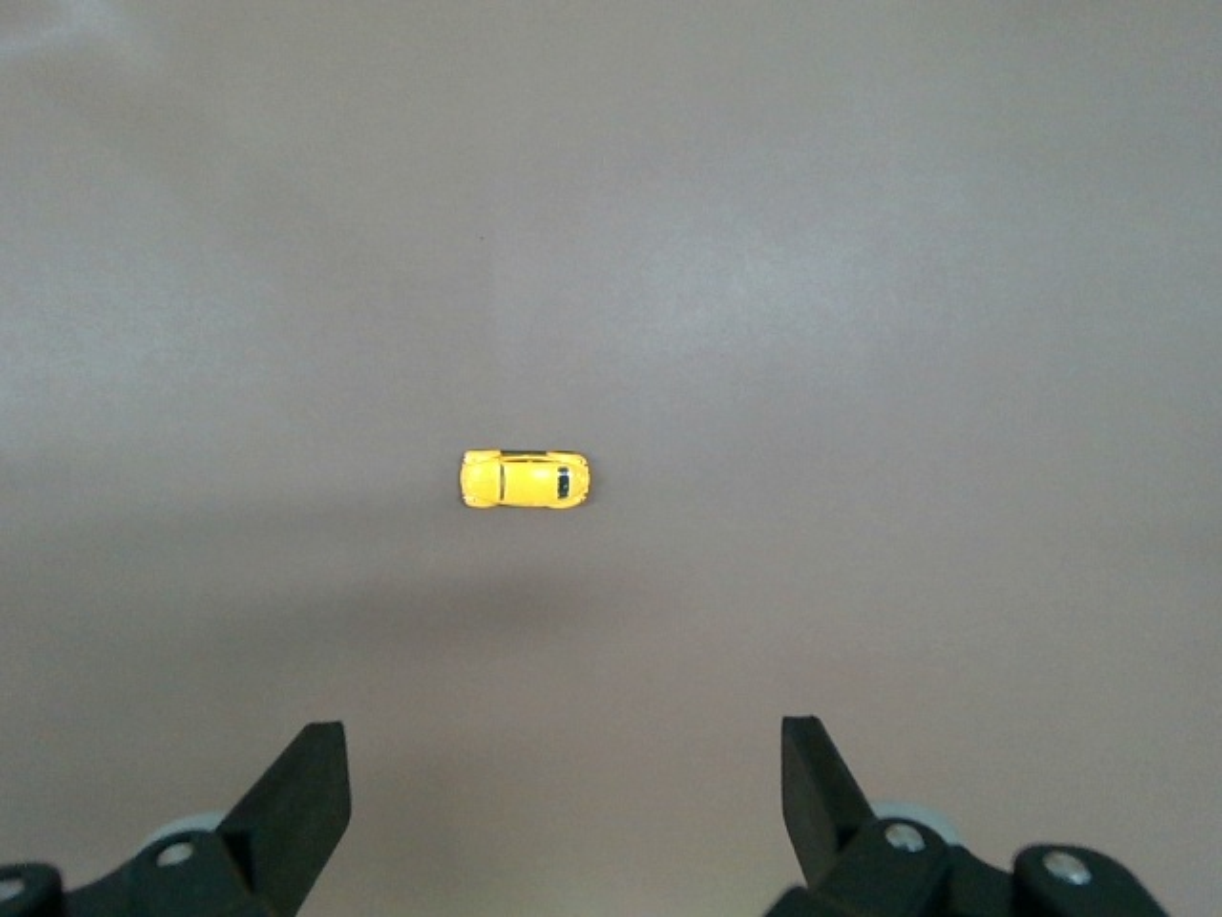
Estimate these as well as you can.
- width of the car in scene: 4.3 cm
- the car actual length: 10.6 cm
